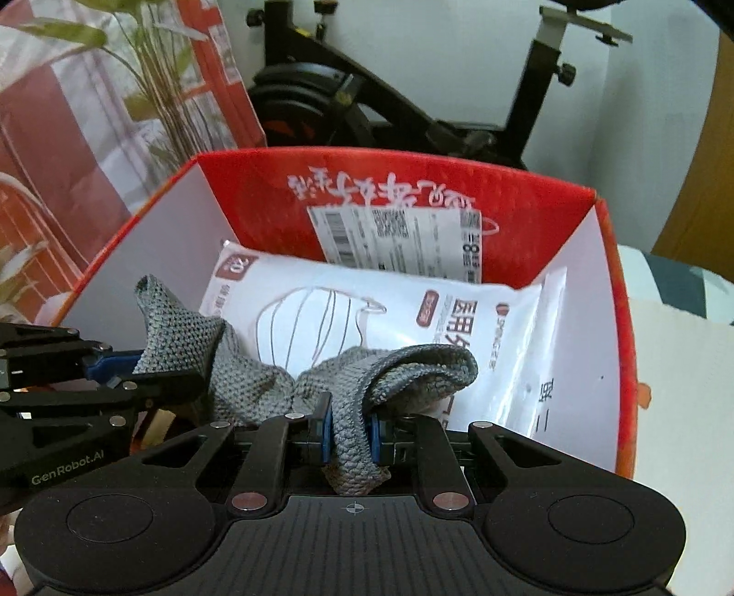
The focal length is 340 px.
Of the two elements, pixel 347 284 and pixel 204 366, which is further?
pixel 347 284

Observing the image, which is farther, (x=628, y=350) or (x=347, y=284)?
(x=347, y=284)

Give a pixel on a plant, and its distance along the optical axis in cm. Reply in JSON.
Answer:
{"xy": [152, 83], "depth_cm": 40.0}

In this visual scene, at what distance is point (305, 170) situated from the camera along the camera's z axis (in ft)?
0.744

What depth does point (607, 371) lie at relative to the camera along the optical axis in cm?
11.4

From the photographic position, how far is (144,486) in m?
0.054

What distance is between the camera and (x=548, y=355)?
0.168 m

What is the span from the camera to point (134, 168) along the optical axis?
44.3 cm

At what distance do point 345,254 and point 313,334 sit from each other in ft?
0.295

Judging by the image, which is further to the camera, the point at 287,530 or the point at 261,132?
the point at 261,132

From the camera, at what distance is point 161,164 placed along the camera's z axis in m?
0.493

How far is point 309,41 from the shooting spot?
58.1cm

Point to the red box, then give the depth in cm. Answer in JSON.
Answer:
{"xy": [615, 321], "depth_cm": 11.8}

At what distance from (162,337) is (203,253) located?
14.1cm

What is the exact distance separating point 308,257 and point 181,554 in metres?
0.276

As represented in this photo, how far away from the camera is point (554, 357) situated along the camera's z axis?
0.537ft

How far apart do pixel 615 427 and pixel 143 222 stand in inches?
12.06

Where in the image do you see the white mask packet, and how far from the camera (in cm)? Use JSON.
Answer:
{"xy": [367, 312], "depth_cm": 21.8}

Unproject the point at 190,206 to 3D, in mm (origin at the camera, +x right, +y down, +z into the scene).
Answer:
(-139, -97, 256)

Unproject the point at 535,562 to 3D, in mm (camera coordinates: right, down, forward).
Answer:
(28, 38, 38)

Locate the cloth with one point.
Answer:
[257,372]
